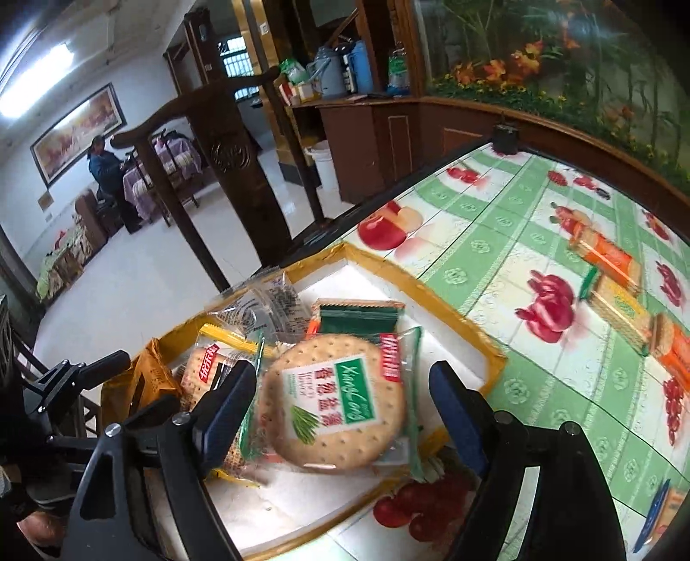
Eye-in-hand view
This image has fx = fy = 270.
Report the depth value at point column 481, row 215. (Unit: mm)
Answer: 291mm
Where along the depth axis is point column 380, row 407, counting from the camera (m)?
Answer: 0.109m
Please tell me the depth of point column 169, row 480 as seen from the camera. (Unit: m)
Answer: 0.043m
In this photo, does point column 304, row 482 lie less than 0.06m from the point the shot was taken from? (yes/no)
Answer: No
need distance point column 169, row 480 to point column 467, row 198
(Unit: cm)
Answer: 39.4cm
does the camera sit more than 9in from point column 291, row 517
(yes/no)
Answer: No
